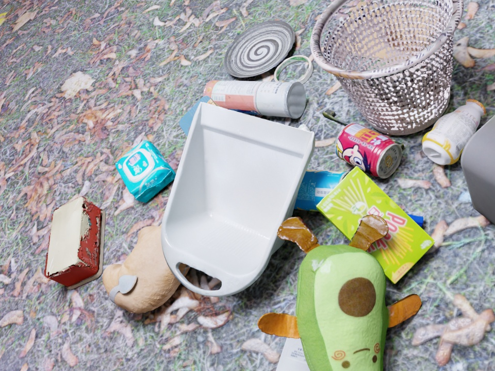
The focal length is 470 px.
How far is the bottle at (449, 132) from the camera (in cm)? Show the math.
Opposite edges: (481, 103), (430, 160)
Actual size across the view: about 11.8 cm
Size in the image = sqrt((481 - 430)^2 + (160 - 103)^2) = 76 px
Distance = focal length * actual size / size in the image = 470 * 11.8 / 76 = 73.0 cm
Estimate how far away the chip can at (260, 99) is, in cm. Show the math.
Opposite edges: (203, 95), (306, 97)
Actual size across the view: about 20.8 cm
Size in the image = sqrt((306 - 203)^2 + (97 - 95)^2) = 103 px
Distance = focal length * actual size / size in the image = 470 * 20.8 / 103 = 94.9 cm
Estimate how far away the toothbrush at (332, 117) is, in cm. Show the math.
Opposite edges: (323, 111), (404, 147)
Actual size across the view: about 15.9 cm
Size in the image = sqrt((404 - 323)^2 + (147 - 111)^2) = 89 px
Distance = focal length * actual size / size in the image = 470 * 15.9 / 89 = 84.0 cm
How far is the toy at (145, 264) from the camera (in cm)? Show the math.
Opposite edges: (138, 232), (162, 305)
Actual size across the view: about 13.4 cm
Size in the image = sqrt((162 - 138)^2 + (305 - 232)^2) = 77 px
Distance = focal length * actual size / size in the image = 470 * 13.4 / 77 = 81.8 cm
